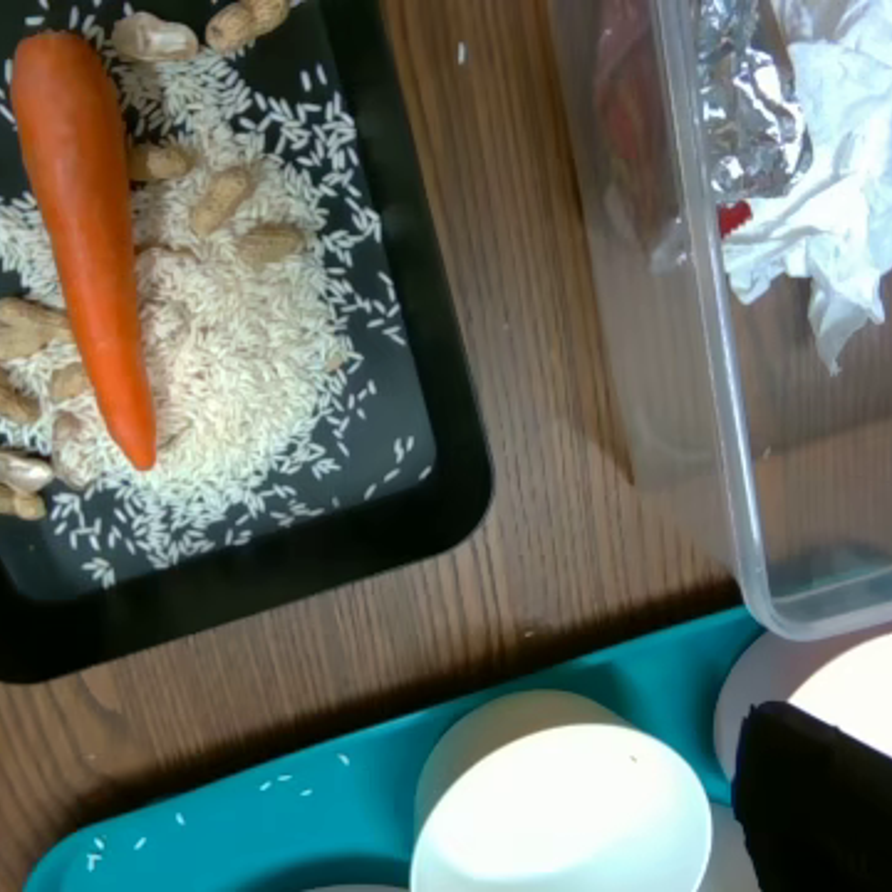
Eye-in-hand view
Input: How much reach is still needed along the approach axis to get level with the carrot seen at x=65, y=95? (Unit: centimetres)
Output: Ignoring sideways offset, the carrot seen at x=65, y=95 is ahead of the fingertips along the tool axis by 17.7 cm.
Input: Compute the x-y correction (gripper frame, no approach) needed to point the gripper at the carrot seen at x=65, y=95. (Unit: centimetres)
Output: The in-plane displacement from the gripper axis to the carrot seen at x=65, y=95 amounts to 8.3 cm left and 6.2 cm up.
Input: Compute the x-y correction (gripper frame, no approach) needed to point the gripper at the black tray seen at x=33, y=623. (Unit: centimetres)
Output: Aligning the claw with the black tray seen at x=33, y=623 in the gripper's frame takes 11.7 cm left and 11.2 cm down.
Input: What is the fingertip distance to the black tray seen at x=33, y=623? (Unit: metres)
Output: Measured at the fingertips, my distance to the black tray seen at x=33, y=623 is 0.229 m.
